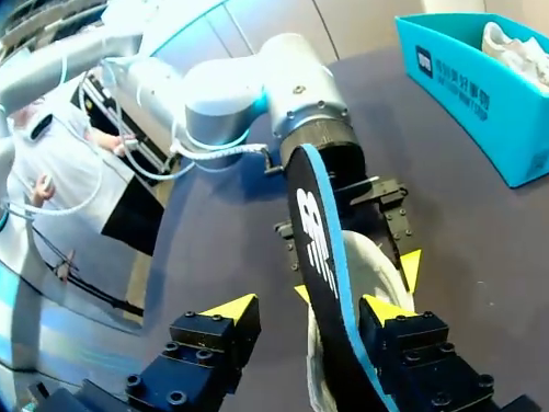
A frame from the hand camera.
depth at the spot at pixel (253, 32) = 1.36 m
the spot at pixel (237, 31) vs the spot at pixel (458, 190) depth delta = 1.19 m
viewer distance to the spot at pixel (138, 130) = 2.35 m
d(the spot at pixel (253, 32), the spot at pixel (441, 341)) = 1.88 m
